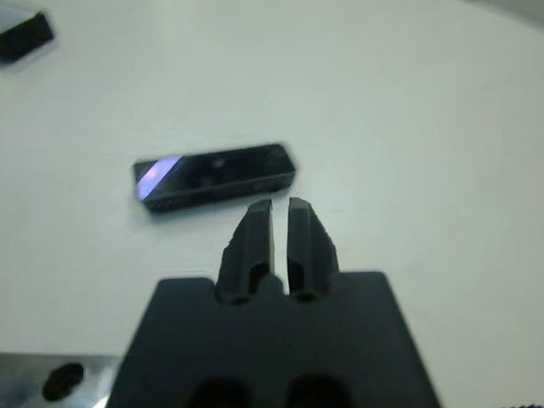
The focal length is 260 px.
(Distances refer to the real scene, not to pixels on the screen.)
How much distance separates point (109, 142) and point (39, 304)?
0.099m

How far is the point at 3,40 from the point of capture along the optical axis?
0.604 feet

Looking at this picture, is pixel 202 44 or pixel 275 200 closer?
pixel 275 200

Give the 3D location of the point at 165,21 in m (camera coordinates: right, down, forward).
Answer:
(-0.102, -0.175, 0.261)

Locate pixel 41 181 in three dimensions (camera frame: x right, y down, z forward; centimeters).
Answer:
(-12.6, -1.2, 14.6)

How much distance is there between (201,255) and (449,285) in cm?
14.1

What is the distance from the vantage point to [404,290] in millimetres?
141

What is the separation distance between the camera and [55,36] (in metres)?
0.220

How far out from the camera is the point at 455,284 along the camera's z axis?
0.147 metres

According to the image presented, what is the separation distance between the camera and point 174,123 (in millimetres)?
186

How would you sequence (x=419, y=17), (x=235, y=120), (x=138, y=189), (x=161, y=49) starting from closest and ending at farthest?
(x=138, y=189) → (x=235, y=120) → (x=161, y=49) → (x=419, y=17)

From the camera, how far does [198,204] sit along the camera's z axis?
15.0cm

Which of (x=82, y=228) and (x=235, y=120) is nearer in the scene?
(x=82, y=228)

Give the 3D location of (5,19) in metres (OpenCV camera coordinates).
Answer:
(-0.217, -0.151, 0.209)

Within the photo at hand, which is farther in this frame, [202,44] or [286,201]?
[202,44]

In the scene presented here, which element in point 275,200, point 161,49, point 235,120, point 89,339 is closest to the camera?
point 89,339

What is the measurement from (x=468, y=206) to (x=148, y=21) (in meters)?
0.319

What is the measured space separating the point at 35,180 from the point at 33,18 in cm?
14.8

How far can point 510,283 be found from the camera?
15.3 cm

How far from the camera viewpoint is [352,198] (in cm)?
17.2

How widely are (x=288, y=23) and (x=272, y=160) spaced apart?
0.734 feet

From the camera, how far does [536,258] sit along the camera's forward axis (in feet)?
0.547

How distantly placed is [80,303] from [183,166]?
0.263 ft
